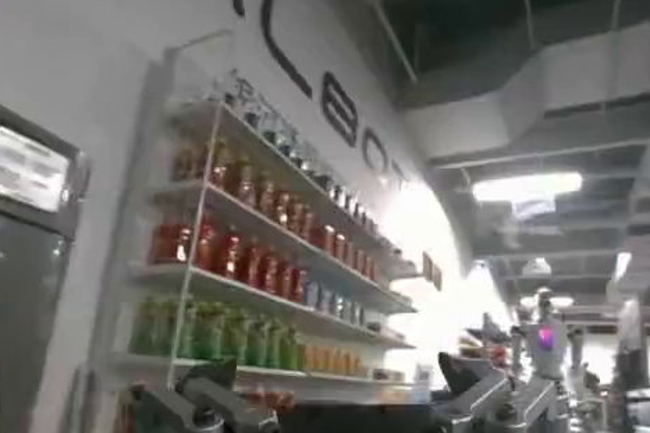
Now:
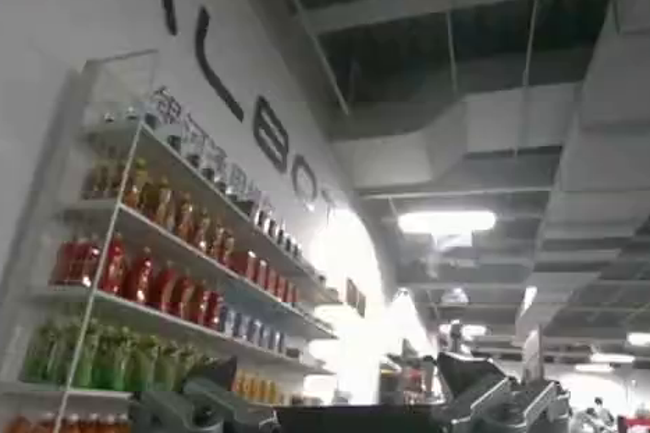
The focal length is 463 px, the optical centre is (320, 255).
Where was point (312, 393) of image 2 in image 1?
[394, 367]
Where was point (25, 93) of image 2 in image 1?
[114, 86]
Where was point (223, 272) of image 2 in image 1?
[304, 247]
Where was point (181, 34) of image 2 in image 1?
[247, 15]
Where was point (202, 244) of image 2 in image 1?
[283, 220]
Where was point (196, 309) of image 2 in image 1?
[282, 284]
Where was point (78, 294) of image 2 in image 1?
[175, 272]
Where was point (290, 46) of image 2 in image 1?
[353, 17]
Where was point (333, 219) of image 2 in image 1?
[405, 191]
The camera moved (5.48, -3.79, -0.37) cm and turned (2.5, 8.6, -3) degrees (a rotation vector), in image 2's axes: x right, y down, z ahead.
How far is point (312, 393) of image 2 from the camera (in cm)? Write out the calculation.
Same point in image 1: (394, 367)
Lens distortion: small
Corrected for the turn = (394, 367) rotated by (-2.5, -8.6, 3) degrees = (318, 389)
Parallax in x = 318 − 312 = 6 px, too small to triangulate
Depth ≈ 417.3 cm
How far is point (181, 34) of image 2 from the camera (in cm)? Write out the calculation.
Same point in image 1: (247, 15)
Lens distortion: small
Corrected for the turn = (247, 15) rotated by (-2.5, -8.6, 3) degrees = (188, 27)
Parallax in x = 188 − 181 = 7 px, too small to triangulate
Depth ≈ 252.0 cm
